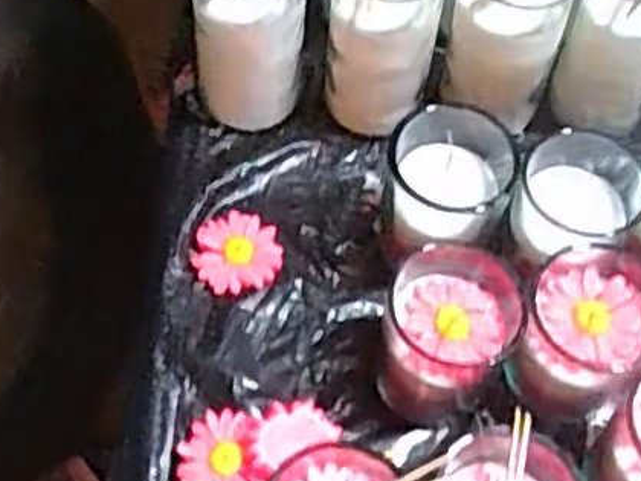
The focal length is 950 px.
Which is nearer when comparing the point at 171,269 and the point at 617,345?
the point at 617,345

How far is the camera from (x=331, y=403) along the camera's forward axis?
538 millimetres

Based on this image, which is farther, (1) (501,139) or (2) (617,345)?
(1) (501,139)

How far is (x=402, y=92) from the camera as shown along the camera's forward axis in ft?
1.928

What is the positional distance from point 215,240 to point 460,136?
0.159 metres

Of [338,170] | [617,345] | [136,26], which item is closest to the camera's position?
[617,345]

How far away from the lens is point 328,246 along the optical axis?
0.588 metres

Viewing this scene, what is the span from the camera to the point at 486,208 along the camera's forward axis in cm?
51.5

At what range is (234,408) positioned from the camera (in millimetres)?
529

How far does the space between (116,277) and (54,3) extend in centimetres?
46.7

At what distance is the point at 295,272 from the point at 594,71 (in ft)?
0.750

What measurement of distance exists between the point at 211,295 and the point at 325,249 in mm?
76

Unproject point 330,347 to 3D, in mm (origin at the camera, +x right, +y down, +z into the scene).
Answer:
(6, 62, 557)

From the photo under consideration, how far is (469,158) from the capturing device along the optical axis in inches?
21.75

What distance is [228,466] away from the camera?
511 mm

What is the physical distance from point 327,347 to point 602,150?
0.722ft

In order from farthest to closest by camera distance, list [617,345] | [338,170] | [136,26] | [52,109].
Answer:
[52,109], [136,26], [338,170], [617,345]

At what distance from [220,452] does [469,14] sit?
284 millimetres

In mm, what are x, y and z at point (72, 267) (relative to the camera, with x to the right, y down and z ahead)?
(-428, 47, 1669)

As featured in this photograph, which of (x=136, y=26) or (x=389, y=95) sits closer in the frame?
(x=389, y=95)

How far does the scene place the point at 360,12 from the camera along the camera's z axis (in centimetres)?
53.3

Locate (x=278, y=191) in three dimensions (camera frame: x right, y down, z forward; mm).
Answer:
(-26, -31, 603)

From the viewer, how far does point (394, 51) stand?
0.557 metres
